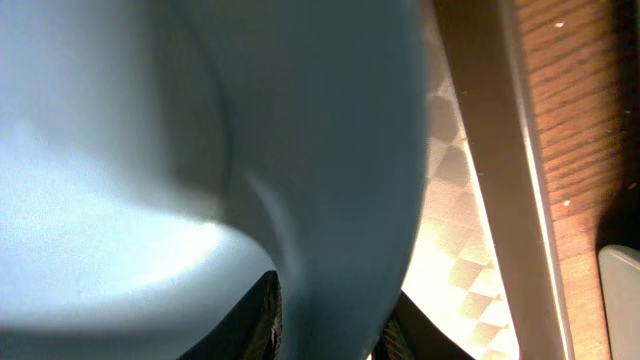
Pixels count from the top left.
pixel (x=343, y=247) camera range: 11.1 centimetres
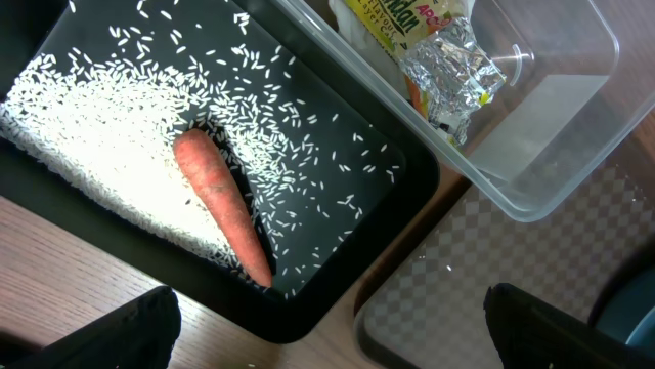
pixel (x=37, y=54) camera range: 21.0 centimetres
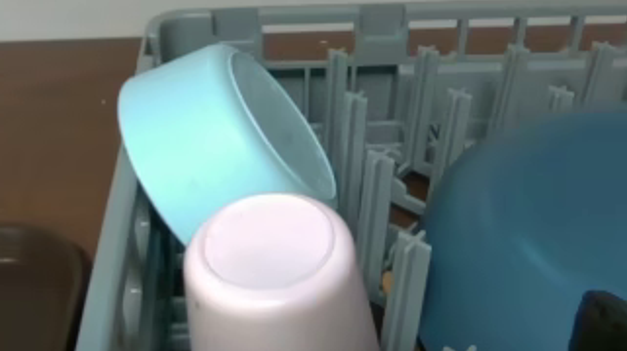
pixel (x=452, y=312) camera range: 24.2 centimetres
